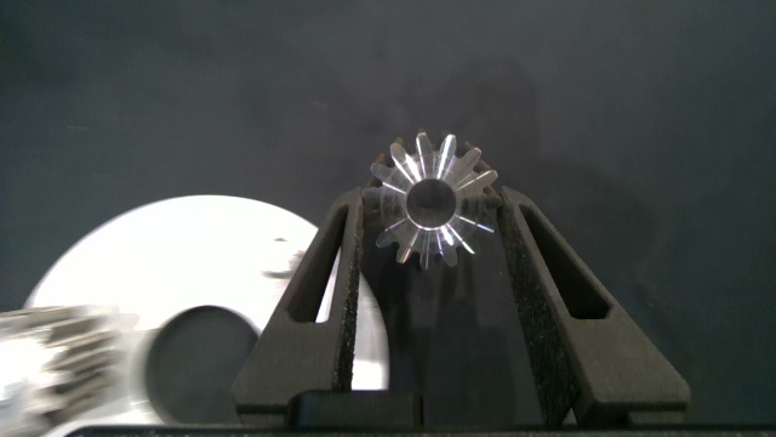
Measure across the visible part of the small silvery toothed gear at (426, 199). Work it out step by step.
Physical size ≈ 3.1 cm
Opposite edges: (380, 199), (485, 199)
Size in the image = 485 - 380 = 105 px
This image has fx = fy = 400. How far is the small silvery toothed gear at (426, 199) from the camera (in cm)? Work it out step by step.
Distance from the camera = focal length * physical size / size in the image = 400 * 3.1 / 105 = 11.8 cm
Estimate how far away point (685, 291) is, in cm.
17.8
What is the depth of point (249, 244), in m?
0.156
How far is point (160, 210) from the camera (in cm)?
15.4
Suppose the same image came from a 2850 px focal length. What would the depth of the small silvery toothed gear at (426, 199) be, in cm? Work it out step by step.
Distance from the camera = focal length * physical size / size in the image = 2850 * 3.1 / 105 = 84.1 cm
